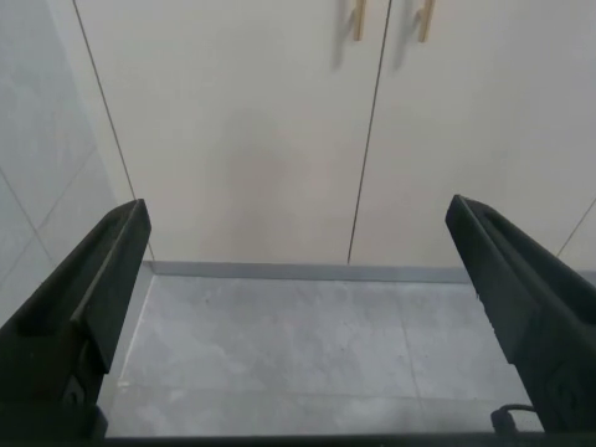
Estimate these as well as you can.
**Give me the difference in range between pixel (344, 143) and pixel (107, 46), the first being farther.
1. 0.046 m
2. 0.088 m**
2. 0.088 m

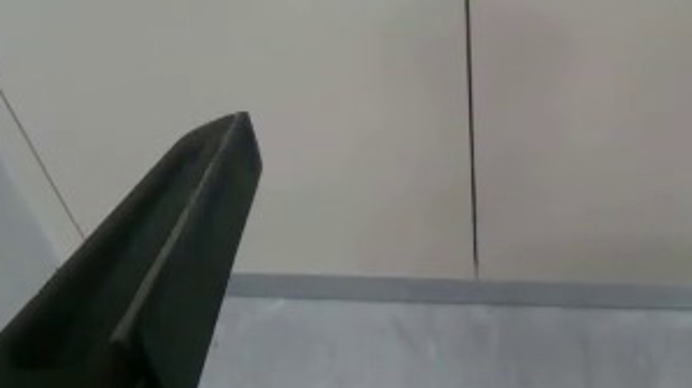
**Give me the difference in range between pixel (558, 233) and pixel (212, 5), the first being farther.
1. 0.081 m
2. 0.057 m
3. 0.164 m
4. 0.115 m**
1. 0.081 m

